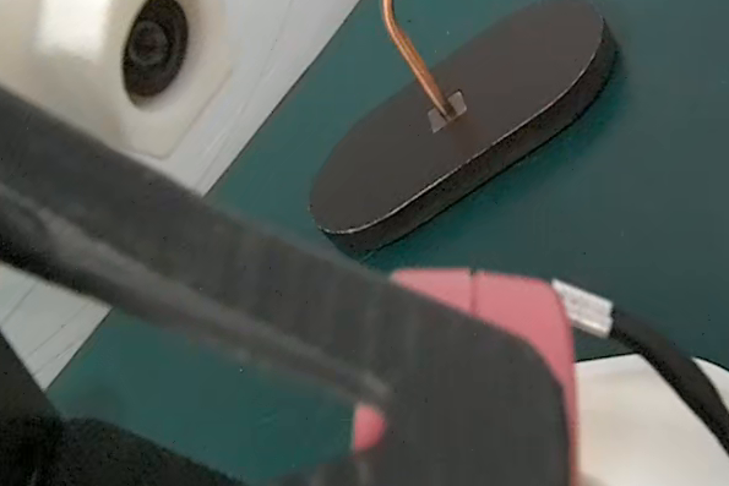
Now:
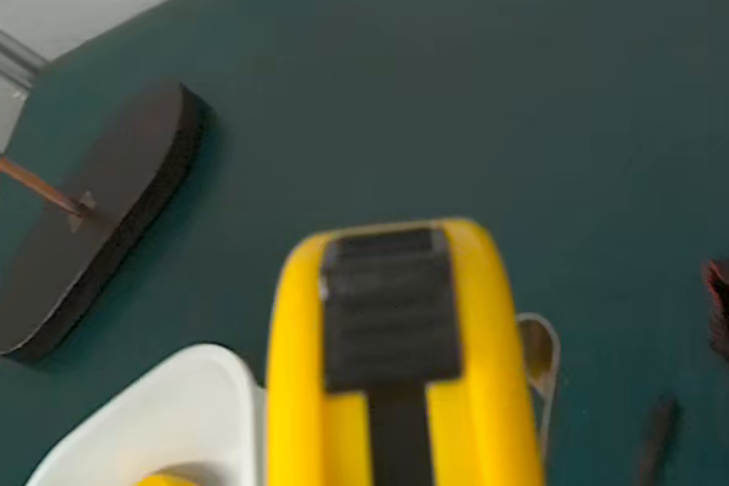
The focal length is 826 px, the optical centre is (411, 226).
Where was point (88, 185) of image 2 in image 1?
[459, 86]
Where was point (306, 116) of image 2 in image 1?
out of view
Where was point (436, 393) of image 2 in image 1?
moved
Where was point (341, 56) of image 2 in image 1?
out of view
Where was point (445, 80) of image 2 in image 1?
out of view
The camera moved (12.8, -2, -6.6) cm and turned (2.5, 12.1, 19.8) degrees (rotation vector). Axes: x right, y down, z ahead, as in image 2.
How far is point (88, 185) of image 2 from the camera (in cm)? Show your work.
Match in image 1: (459, 86)
Lens distortion: small, but non-square pixels can throw off triangulation
Depth by eye ≈ 61.3 cm
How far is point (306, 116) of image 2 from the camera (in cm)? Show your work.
Match in image 1: out of view, so can't triangulate
Depth by eye ≈ 50.9 cm
